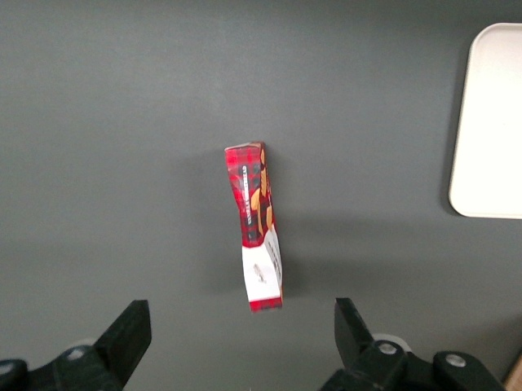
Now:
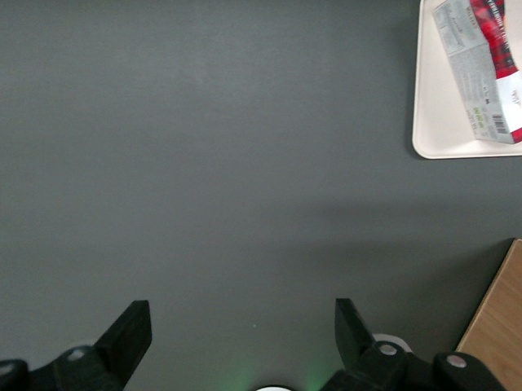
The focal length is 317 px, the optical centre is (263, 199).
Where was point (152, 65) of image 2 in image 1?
[161, 82]
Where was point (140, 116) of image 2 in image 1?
[139, 138]
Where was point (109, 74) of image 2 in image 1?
[107, 87]
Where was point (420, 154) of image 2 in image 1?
[456, 210]
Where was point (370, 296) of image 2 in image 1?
hidden
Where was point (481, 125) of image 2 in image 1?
out of view
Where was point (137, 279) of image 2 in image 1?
hidden
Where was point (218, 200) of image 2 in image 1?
[222, 244]
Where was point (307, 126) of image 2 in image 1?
[335, 169]
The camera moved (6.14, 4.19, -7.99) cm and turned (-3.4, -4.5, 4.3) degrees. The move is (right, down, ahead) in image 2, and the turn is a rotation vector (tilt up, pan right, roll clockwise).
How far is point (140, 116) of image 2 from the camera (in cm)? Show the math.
Same point in image 1: (139, 138)
Lens distortion: small
Corrected for the turn = (139, 138) rotated by (3.4, 4.5, -4.3) degrees = (161, 129)
Parallax in x = 161 - 140 = 21 px
Pixels from centre = 161 - 263 = -102 px
Depth = (focal length · move right - pixels from centre · move ahead) / parallax = (317 · 6.14 - (-102) · (-7.99)) / 21 = (1946.38 - 814.98) / 21 = 1131.4 / 21 = 53.9 cm
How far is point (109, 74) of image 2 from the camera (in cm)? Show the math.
Same point in image 1: (107, 87)
Lens distortion: small
Corrected for the turn = (107, 87) rotated by (3.4, 4.5, -4.3) degrees = (125, 81)
Parallax in x = 125 - 109 = 16 px
Pixels from centre = 125 - 263 = -138 px
Depth = (focal length · move right - pixels from centre · move ahead) / parallax = (317 · 6.14 - (-138) · (-7.99)) / 16 = (1946.38 - 1102.62) / 16 = 843.76 / 16 = 52.7 cm
